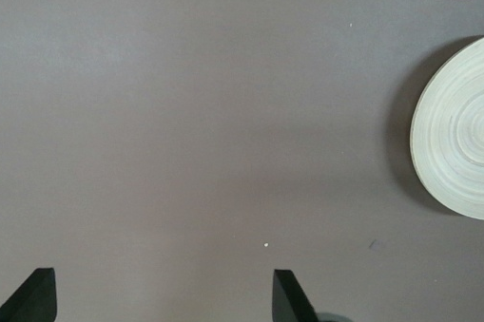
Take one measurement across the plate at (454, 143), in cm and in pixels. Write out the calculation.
True size ≈ 24.2 cm
Edges: (448, 60), (448, 207)
Size in the image = 207 - 60 = 147 px
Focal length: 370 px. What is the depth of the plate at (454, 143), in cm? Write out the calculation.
Depth = focal length × true size / size in the image = 370 × 24.2 / 147 = 60.9 cm
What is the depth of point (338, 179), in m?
0.630
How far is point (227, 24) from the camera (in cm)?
58.6
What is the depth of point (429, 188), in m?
0.602
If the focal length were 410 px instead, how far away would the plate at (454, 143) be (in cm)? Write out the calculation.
Depth = focal length × true size / size in the image = 410 × 24.2 / 147 = 67.5 cm
